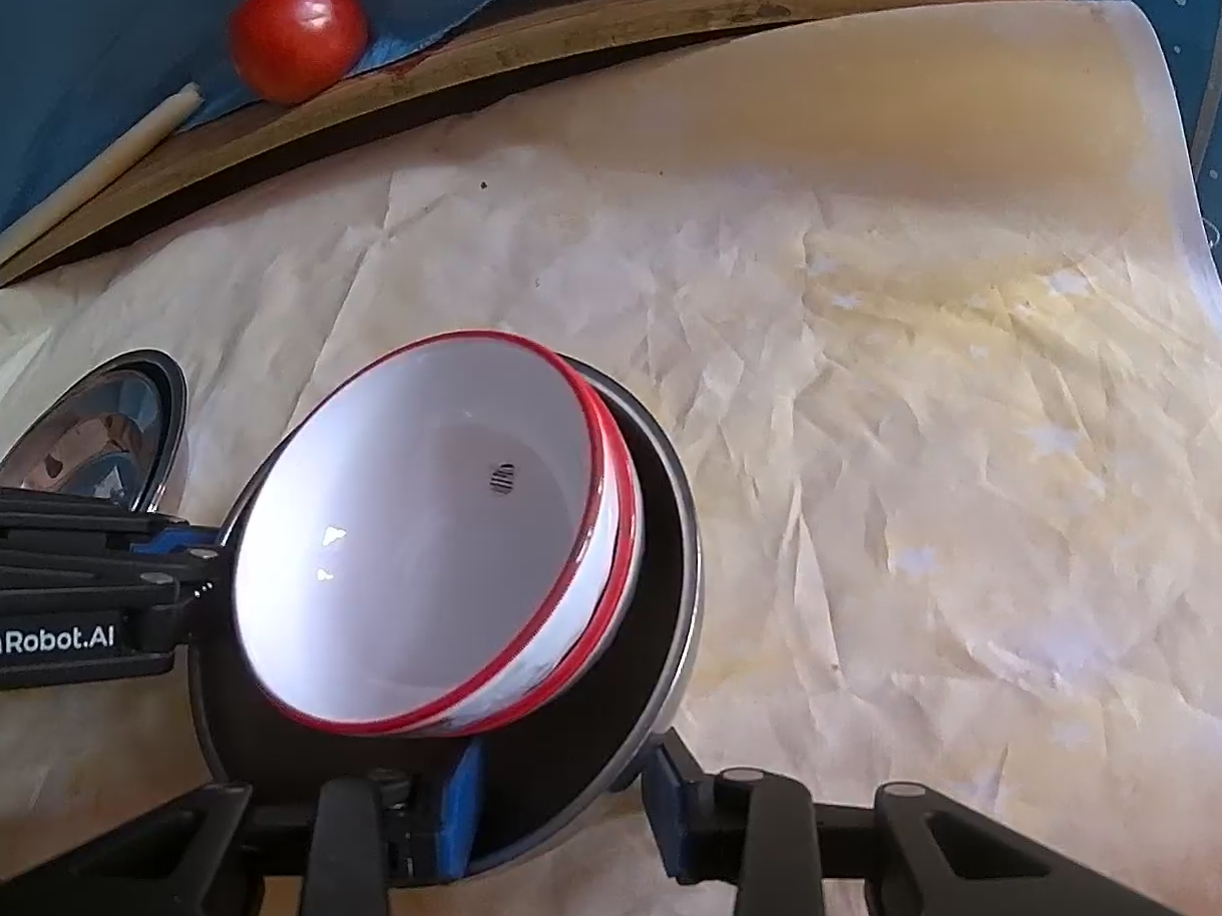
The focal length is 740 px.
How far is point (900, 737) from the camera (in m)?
0.156
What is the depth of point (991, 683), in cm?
15.3
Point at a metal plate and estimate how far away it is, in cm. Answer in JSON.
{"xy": [577, 746], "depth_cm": 12.1}
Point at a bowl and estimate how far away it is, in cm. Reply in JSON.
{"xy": [432, 529], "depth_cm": 15.3}
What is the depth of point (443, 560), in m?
0.149
